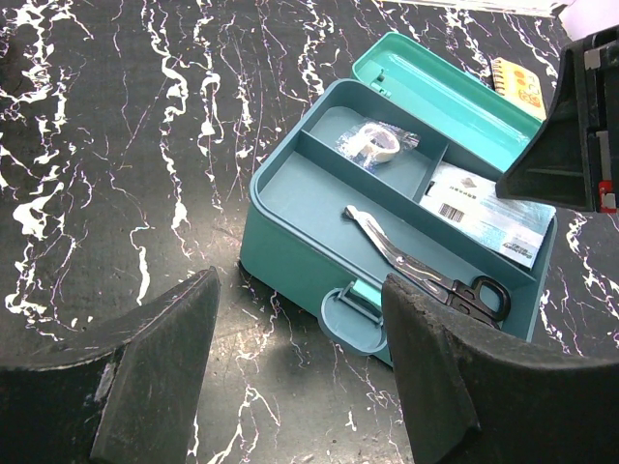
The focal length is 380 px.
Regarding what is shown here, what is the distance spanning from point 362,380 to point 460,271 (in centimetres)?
13.4

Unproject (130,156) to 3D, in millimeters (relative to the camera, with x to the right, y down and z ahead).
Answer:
(-173, -79, 378)

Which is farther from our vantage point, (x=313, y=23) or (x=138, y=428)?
(x=313, y=23)

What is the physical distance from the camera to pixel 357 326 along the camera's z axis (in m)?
0.244

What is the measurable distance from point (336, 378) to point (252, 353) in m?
0.077

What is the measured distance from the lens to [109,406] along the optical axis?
6.7 cm

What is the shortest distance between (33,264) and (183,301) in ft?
0.921

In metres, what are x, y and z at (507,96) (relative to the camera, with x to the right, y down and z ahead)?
(0.301, -0.203, 0.551)

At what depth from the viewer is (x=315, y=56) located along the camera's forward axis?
50.6cm

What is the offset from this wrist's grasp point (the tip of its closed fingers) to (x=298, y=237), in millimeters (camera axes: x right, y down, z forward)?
(-1, -17, 93)

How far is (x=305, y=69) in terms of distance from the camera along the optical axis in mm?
491

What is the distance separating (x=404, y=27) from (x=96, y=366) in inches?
25.67

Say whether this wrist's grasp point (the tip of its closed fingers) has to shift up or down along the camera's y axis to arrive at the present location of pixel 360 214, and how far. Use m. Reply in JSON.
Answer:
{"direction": "up", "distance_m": 0.034}

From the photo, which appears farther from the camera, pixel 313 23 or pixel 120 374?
pixel 313 23

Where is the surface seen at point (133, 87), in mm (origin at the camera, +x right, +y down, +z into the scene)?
(-186, -162, 414)

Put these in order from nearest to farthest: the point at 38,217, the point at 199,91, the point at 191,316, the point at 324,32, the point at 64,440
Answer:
the point at 64,440 → the point at 191,316 → the point at 38,217 → the point at 199,91 → the point at 324,32

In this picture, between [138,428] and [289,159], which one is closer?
[138,428]

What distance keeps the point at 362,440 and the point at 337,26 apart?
52.6cm

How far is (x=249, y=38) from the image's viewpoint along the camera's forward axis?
0.490 m

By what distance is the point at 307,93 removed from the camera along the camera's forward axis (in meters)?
0.472

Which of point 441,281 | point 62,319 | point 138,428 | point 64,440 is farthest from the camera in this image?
point 62,319

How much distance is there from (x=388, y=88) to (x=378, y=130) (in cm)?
12.1

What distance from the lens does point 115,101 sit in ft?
1.316

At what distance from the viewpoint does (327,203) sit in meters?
0.285

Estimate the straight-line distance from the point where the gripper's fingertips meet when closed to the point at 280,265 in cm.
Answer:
14.4

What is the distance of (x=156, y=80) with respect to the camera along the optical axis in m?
0.425

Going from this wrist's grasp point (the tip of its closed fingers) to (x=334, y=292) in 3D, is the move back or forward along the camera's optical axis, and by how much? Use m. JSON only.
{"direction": "forward", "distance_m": 0.096}
